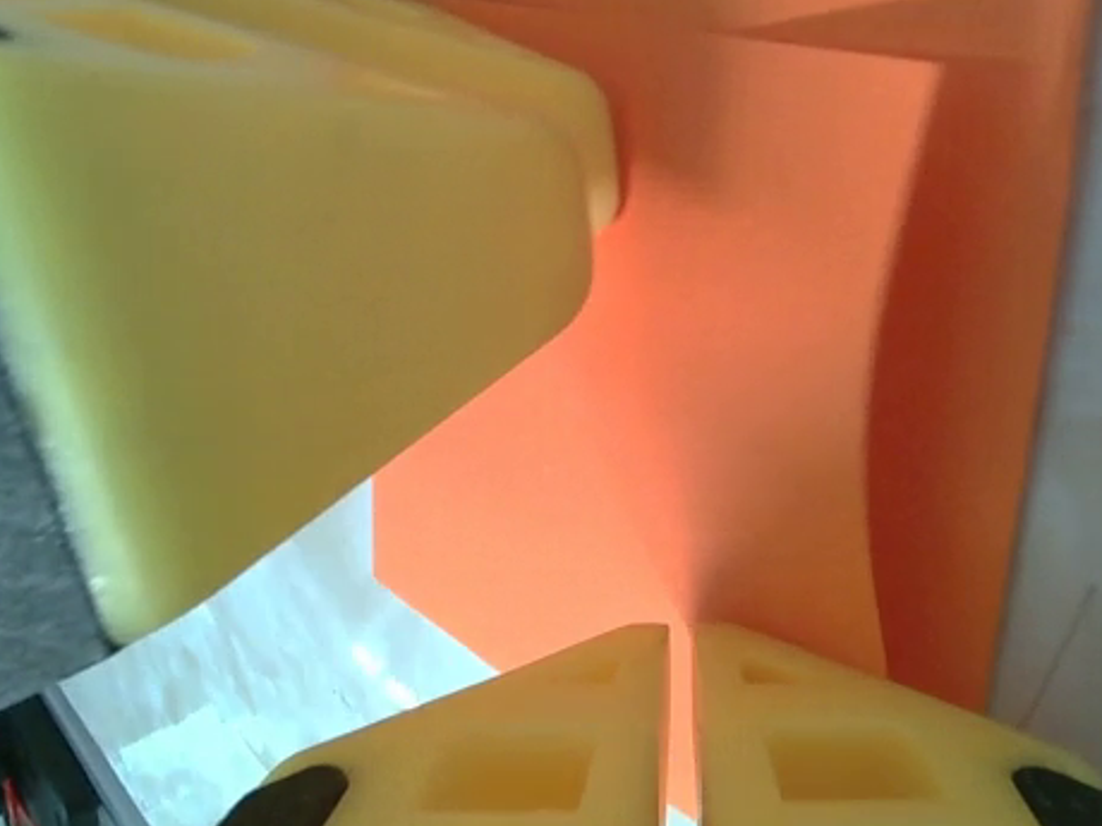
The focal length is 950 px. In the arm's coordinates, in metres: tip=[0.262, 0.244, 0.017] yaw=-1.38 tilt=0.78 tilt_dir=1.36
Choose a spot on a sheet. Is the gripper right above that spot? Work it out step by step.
Sheet: pixel (774, 324)
Where the gripper would land: (735, 636)
Error right in the image ~ 0.006 m
Error up in the image ~ 0.035 m
Image right, in the arm's axes = (cos(yaw), sin(yaw)) = (cos(-1.38), sin(-1.38)) = (0.190, -0.982)
Image up, in the arm's axes = (-sin(yaw), cos(yaw)) = (0.982, 0.190)
Move = error right * image right + error up * image up = 0.006 * (0.190, -0.982) + 0.035 * (0.982, 0.190) = (0.036, 0.001) m
Target = tip + move = (0.262, 0.244) + (0.036, 0.001) = (0.298, 0.245) m
Length of the move = sqrt(0.036**2 + 0.001**2) = 0.036 m
Lined up (within 0.02 m)? 0.036 >= 0.02, so no
